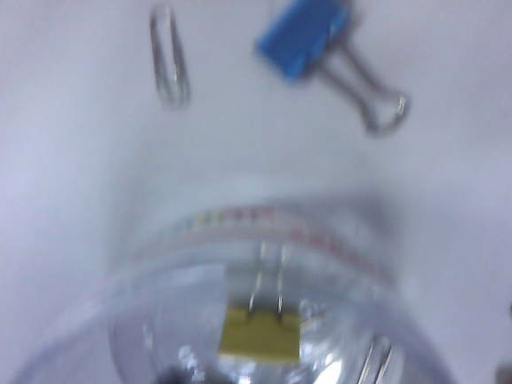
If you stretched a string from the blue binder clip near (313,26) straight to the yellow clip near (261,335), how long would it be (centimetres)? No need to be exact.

9 centimetres

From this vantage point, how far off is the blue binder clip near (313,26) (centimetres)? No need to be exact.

12 centimetres

